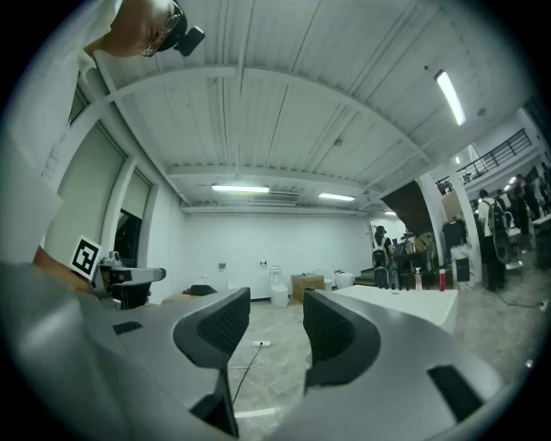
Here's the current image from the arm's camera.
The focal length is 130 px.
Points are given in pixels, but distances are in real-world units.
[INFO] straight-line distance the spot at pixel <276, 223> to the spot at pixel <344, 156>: 2.60 m.
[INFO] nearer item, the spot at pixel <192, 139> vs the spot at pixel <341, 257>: The spot at pixel <192, 139>.
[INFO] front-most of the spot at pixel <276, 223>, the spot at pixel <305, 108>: The spot at pixel <305, 108>.
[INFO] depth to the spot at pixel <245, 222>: 3.84 m.
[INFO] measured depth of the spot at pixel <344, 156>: 2.26 m.
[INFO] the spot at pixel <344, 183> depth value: 2.95 m.
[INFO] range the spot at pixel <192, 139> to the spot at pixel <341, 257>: 5.15 m.
